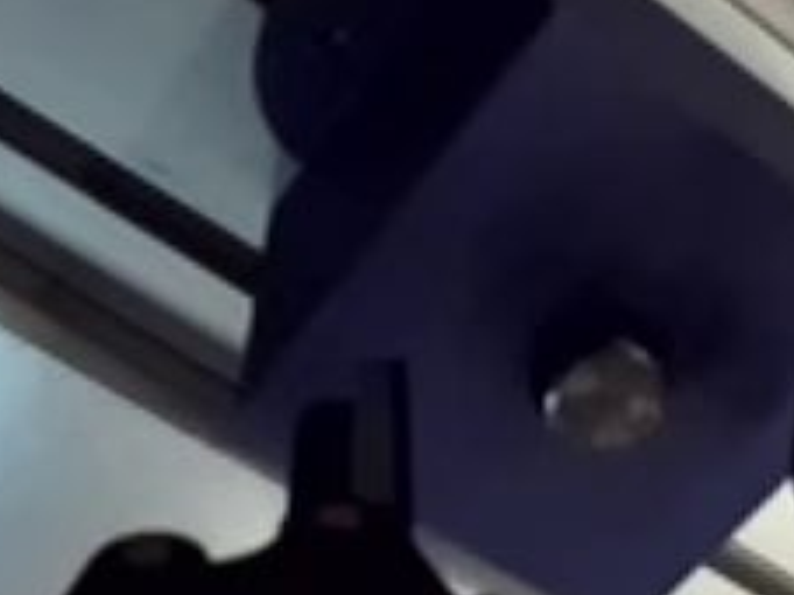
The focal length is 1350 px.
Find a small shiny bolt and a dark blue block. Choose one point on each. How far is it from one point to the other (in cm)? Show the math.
Small shiny bolt: at (599, 404), depth ≈ 18.0 cm
Dark blue block: at (564, 190), depth ≈ 17.3 cm
Offset in the image plane ≈ 2.9 cm
Depth offset = 18.0 - 17.3 = 0.7 cm
Distance = sqrt(offset in the image plane^2 + depth offset^2) = sqrt(2.9^2 + 0.7^2) = 3.0 cm
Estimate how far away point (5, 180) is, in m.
0.250
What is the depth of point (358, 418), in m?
0.157
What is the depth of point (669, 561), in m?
0.200
